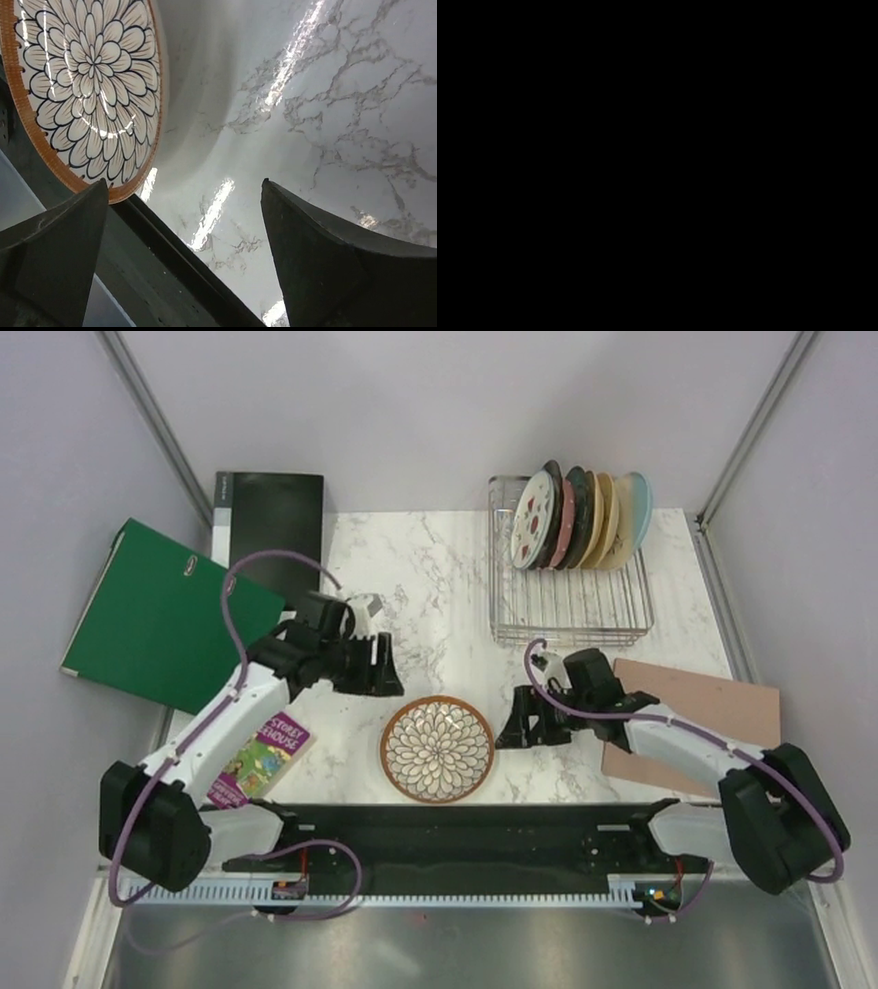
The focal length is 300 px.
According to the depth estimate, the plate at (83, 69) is 244 mm from the camera.
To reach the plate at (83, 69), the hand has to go left.
